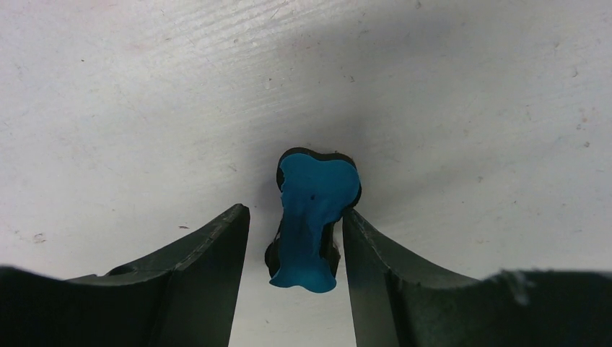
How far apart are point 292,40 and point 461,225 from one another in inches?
5.10

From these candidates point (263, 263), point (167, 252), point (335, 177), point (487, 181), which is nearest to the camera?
point (167, 252)

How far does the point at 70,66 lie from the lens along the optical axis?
0.142 meters

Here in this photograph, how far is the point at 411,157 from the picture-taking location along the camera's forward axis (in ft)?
0.507

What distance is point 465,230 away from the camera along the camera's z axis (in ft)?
0.560

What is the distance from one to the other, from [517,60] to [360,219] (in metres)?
0.099

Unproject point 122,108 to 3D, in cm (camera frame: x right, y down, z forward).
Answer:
(-8.8, -3.3, 14.9)

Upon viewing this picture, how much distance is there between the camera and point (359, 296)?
4.34 inches

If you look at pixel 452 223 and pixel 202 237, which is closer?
pixel 202 237

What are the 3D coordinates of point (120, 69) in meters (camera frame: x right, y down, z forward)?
(-0.084, -0.049, 0.142)

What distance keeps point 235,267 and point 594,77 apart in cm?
17.8

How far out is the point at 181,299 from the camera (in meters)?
0.078

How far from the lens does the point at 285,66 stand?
140 millimetres

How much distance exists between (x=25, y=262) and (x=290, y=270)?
6.61 inches

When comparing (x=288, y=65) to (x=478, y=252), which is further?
(x=478, y=252)

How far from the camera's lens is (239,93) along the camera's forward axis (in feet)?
0.475

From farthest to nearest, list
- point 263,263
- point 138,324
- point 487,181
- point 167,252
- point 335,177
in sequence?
point 263,263 > point 487,181 > point 335,177 > point 167,252 > point 138,324

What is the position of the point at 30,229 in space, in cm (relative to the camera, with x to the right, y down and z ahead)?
(-15.9, 3.0, 17.9)

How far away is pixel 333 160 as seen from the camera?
0.446ft

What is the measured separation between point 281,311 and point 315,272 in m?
0.064

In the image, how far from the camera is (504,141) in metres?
0.150

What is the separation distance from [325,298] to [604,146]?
0.165 m

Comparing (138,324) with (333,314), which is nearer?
(138,324)
